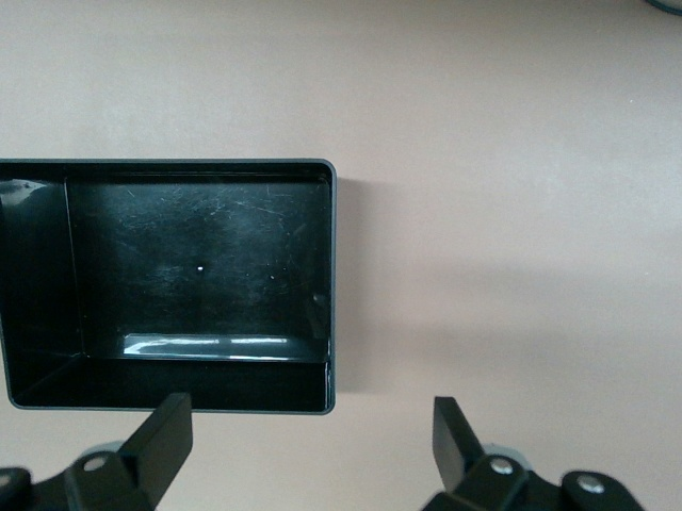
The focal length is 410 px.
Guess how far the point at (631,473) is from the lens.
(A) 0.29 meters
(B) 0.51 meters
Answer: (B)
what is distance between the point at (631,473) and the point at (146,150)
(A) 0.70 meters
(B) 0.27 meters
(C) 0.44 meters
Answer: (A)
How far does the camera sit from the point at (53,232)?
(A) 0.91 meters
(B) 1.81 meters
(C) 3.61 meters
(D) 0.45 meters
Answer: (D)
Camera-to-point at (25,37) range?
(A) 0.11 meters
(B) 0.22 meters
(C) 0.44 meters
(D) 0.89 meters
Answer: (C)
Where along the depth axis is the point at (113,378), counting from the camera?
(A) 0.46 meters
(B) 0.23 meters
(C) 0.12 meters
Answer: (A)
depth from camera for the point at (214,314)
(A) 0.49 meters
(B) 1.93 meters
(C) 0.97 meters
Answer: (A)
